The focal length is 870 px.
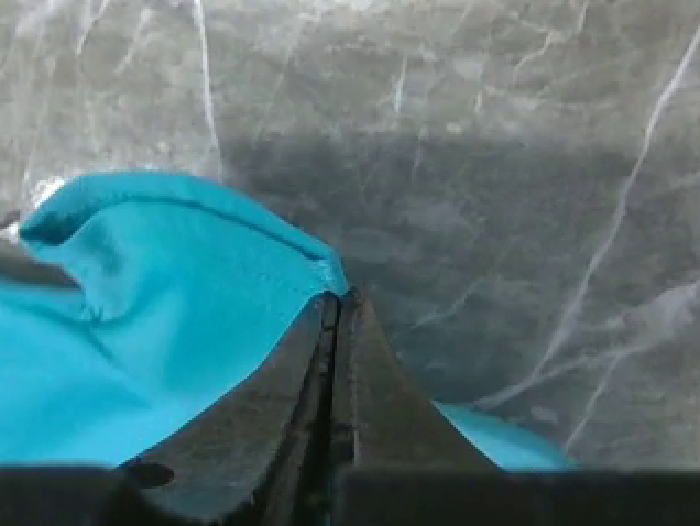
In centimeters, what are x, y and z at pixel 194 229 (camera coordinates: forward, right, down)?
(28.4, -5.1, -1.1)

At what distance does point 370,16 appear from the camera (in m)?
0.259

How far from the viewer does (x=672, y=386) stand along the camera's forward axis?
0.273m

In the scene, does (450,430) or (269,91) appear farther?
(269,91)

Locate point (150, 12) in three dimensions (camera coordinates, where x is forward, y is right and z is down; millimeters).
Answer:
(278, -65, -82)

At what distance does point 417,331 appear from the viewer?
290mm

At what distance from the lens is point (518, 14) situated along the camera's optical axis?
247 mm

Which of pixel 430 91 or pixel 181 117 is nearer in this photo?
pixel 430 91

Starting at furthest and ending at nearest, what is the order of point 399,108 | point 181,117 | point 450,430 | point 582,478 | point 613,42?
point 181,117
point 399,108
point 613,42
point 450,430
point 582,478

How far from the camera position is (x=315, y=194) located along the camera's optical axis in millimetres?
284

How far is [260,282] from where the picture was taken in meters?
0.284

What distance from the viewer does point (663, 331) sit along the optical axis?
0.267m

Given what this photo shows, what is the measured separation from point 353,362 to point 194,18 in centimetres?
19.3

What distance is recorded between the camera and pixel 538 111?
25.5cm

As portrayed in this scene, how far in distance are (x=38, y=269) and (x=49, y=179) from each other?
3.6 cm

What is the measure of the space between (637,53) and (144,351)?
18.8 centimetres

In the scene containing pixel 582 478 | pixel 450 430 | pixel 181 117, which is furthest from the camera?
pixel 181 117

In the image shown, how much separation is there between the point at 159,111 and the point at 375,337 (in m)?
0.190

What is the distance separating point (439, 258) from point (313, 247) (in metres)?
0.041

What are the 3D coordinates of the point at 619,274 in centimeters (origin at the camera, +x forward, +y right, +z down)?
(26.5, 8.3, 0.3)

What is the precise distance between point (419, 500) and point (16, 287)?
1.042 ft

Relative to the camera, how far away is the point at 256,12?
26.8 centimetres

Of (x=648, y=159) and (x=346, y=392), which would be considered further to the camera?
(x=648, y=159)
